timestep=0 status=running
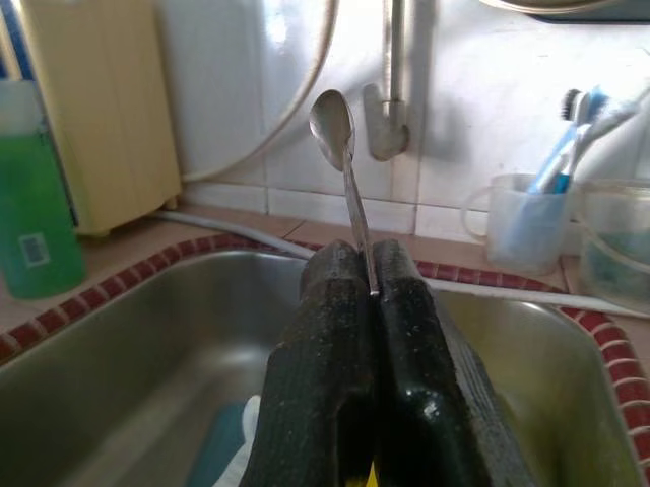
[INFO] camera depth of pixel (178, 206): 55cm
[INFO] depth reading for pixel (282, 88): 46cm
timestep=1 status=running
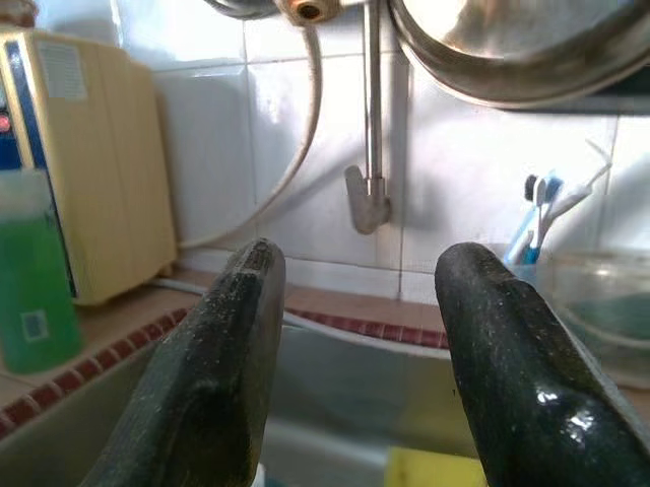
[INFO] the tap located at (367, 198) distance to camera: 39cm
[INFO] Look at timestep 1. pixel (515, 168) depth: 40cm
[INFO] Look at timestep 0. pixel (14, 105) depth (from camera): 30cm
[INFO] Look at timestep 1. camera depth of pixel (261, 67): 48cm
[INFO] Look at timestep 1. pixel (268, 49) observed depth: 47cm
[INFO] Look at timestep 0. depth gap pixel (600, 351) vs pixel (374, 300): 21cm
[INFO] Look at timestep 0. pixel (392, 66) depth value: 38cm
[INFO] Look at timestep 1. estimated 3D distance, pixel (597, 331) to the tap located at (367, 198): 22cm
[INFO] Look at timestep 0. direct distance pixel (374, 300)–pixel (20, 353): 33cm
